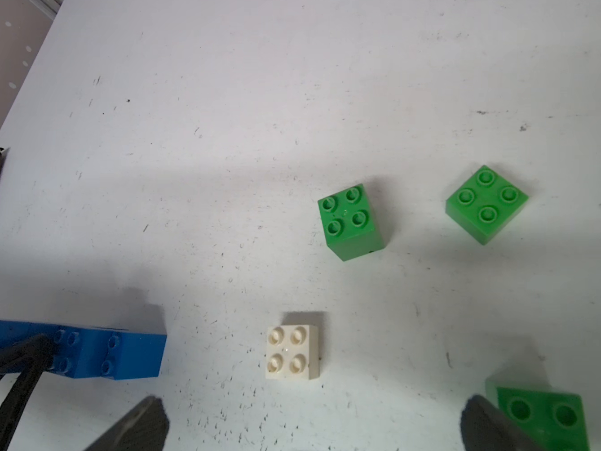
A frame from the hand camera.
Relative to the jaws, the side-to-side position of the bright green brick seen at (548, 431) is 9.7 cm to the right.
Ignoring sideways offset, the bright green brick seen at (548, 431) is ahead of the fingertips along the gripper's pointing direction by 1.8 cm.
The gripper's vertical error to the bright green brick seen at (548, 431), expressed in its own frame, is 3.6 cm down.
